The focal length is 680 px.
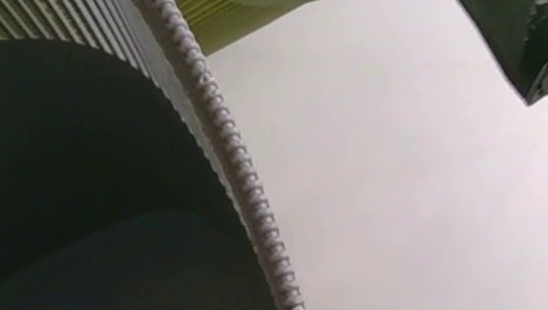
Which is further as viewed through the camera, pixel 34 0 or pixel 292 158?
pixel 292 158

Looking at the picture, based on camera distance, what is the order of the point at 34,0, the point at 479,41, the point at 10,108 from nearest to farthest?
the point at 34,0, the point at 10,108, the point at 479,41

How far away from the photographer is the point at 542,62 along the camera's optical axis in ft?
1.222

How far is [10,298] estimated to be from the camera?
0.869 feet

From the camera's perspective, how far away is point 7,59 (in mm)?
232

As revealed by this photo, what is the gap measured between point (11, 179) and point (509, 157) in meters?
0.565

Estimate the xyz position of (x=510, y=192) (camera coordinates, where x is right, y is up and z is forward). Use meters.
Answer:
(0.251, -0.038, 0.698)

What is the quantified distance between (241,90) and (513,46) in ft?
1.339

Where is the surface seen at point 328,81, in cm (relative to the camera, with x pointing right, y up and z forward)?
(6.1, 7.8, 74.8)

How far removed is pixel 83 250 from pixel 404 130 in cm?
51.5

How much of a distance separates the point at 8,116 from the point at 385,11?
566 mm

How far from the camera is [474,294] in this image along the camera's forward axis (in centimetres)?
68.8

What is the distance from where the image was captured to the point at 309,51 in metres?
0.756

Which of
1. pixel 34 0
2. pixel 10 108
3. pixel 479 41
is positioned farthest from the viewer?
pixel 479 41

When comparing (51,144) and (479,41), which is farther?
(479,41)

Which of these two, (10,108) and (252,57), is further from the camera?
(252,57)

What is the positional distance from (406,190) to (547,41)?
1.175ft

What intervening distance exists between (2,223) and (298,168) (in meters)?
0.496

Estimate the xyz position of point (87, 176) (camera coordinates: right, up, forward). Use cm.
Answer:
(-6.5, -0.8, 25.1)

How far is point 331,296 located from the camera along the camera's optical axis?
713 mm

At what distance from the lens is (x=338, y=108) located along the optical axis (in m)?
0.742

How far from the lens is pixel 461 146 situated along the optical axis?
714 millimetres

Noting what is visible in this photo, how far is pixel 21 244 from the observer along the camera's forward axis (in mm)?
263
